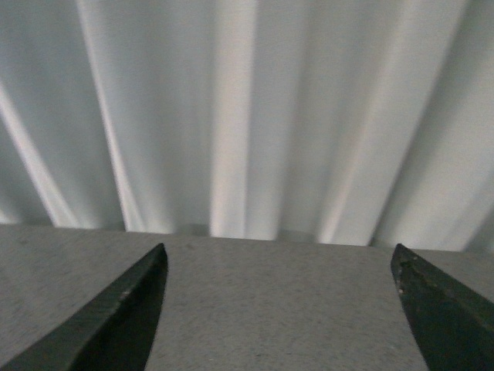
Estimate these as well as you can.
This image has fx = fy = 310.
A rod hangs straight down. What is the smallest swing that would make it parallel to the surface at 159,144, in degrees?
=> 1°.
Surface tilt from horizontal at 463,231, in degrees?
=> 86°.
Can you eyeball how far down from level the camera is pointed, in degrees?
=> 35°.
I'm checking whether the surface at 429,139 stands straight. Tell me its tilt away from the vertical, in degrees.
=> 0°.
